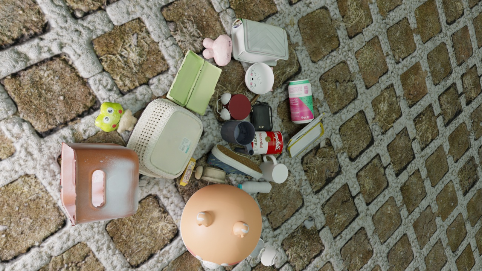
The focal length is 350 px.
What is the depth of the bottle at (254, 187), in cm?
129.8
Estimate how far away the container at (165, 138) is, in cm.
106.0
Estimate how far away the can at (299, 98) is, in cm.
135.6
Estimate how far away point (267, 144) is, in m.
1.219
